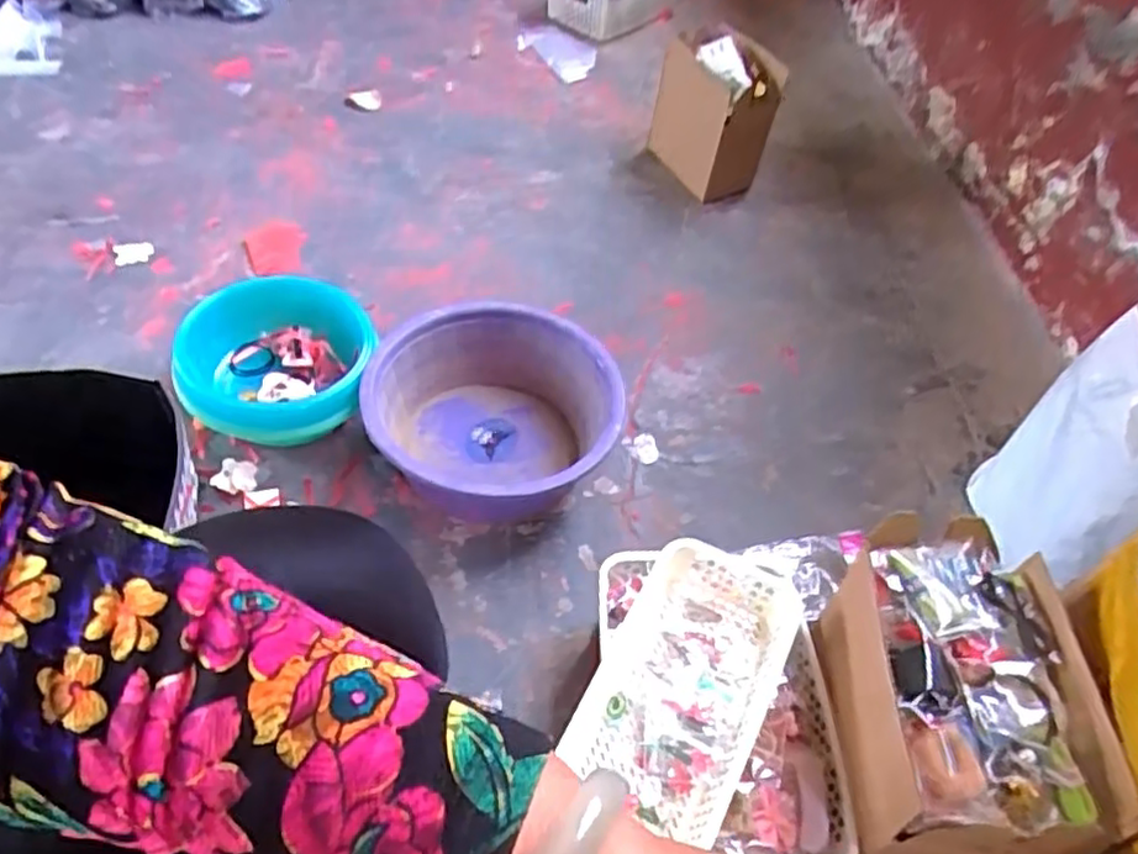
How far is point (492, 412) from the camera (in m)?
0.866
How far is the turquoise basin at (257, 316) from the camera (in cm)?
95.7
